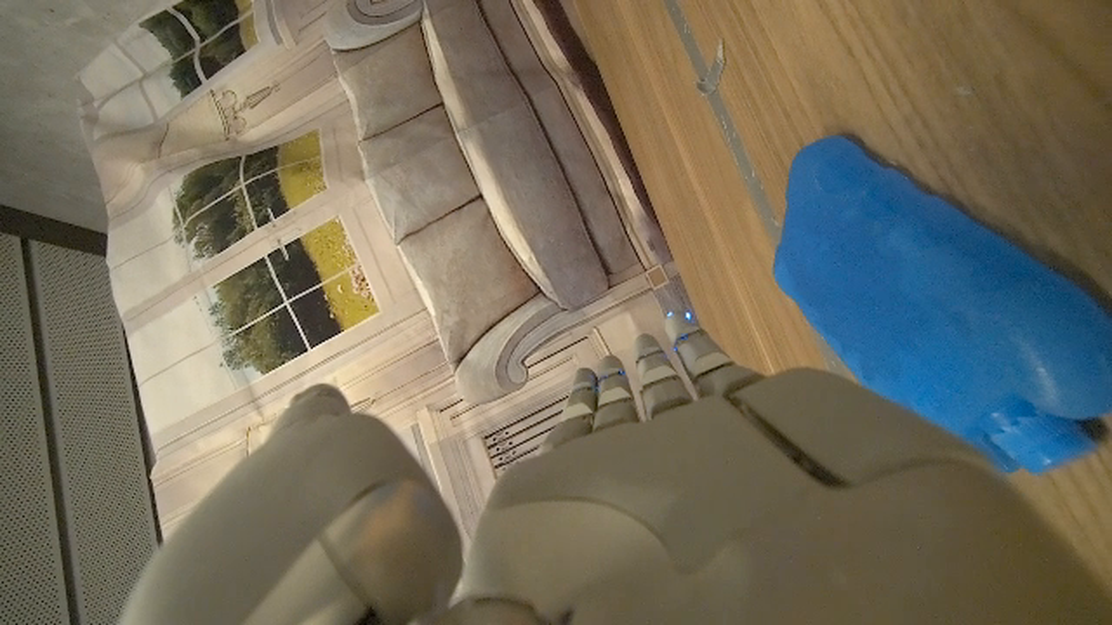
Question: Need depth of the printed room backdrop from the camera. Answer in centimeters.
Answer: 60 cm

